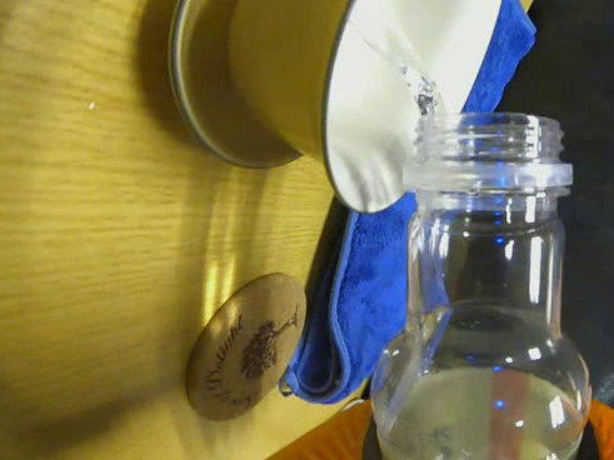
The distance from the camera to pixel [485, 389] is 7.7cm.
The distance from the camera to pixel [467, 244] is 8.2cm.
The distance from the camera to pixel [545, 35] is 38.5cm.
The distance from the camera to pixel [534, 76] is 39.9cm.
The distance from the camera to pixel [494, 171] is 7.5cm.
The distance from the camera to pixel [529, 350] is 7.7cm.
